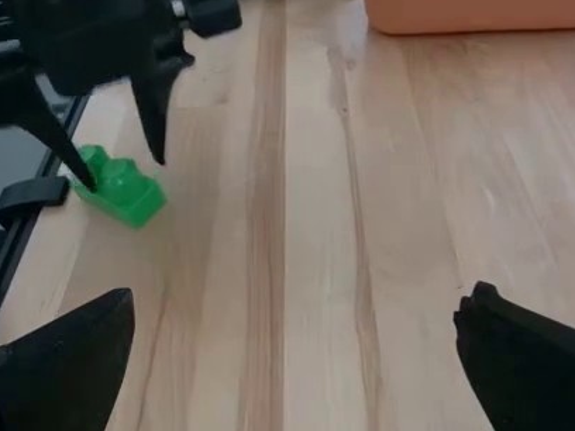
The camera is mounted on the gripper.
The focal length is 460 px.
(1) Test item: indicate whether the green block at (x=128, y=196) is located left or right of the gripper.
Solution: left
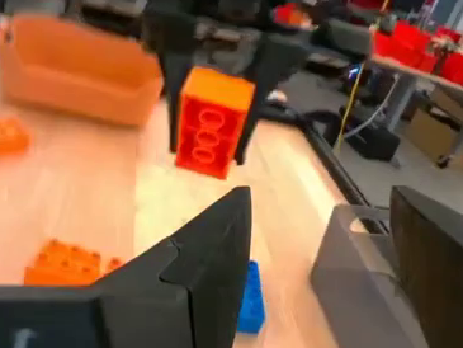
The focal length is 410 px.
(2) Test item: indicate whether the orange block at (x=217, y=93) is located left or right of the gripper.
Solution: left
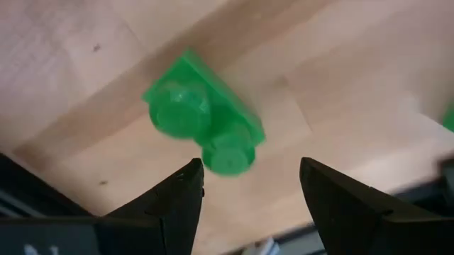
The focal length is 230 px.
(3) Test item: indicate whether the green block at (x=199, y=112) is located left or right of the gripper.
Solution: left
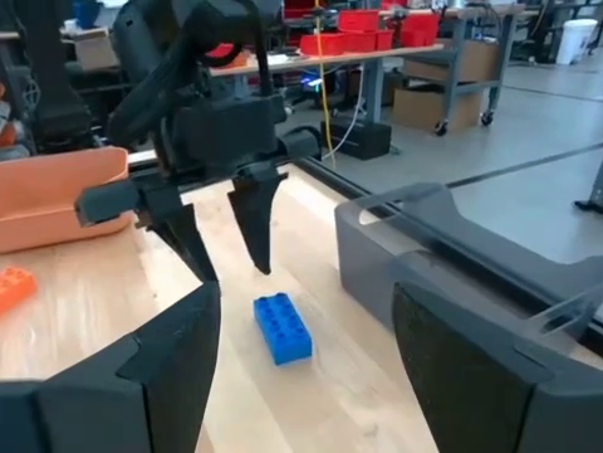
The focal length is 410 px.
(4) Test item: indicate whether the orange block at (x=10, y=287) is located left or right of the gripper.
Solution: left
